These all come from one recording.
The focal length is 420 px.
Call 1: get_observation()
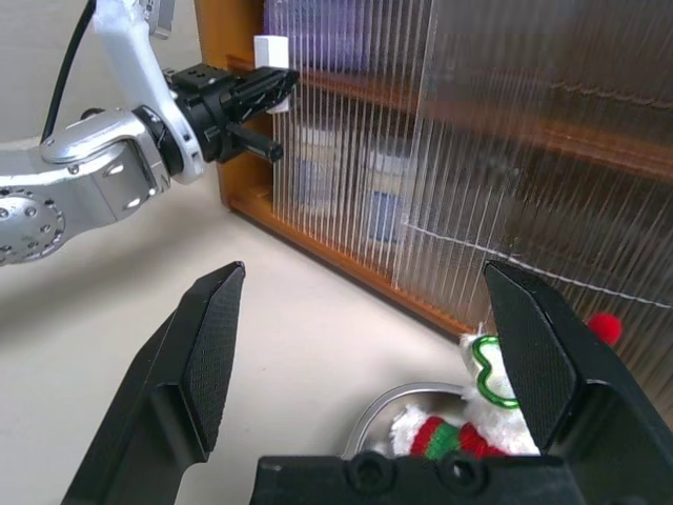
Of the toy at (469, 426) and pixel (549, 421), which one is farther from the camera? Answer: toy at (469, 426)
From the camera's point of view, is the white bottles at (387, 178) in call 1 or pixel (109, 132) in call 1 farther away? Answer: white bottles at (387, 178) in call 1
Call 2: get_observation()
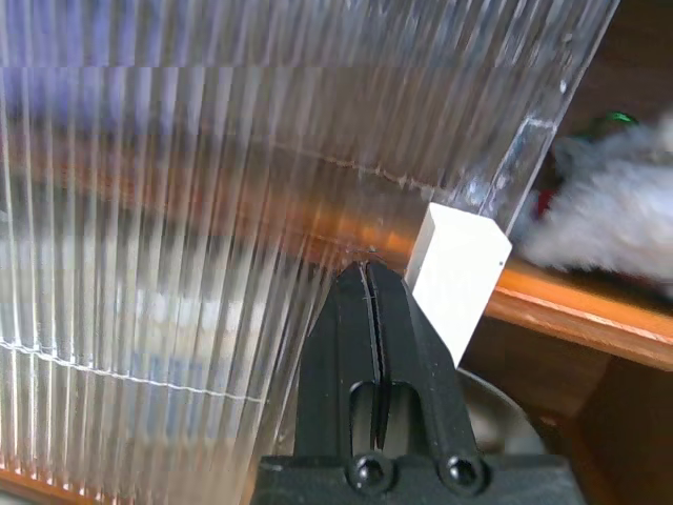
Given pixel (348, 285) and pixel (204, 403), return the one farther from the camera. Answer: pixel (204, 403)
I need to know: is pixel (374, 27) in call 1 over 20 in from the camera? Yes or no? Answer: No
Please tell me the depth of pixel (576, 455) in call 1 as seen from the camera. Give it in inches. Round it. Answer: 3
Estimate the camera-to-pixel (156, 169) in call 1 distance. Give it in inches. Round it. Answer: 10
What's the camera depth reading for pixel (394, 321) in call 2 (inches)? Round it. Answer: 3
